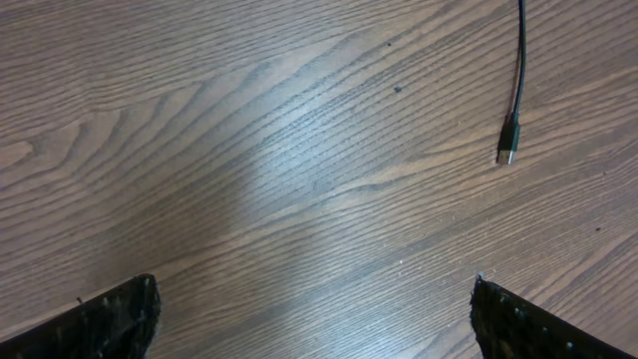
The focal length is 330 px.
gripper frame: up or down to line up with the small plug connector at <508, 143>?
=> down
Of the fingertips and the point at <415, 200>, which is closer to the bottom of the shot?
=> the fingertips
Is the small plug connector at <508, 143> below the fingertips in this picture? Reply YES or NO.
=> NO
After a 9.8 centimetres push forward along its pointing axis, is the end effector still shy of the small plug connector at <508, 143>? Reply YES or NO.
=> YES
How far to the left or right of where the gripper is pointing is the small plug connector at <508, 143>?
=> right by 18.0 centimetres
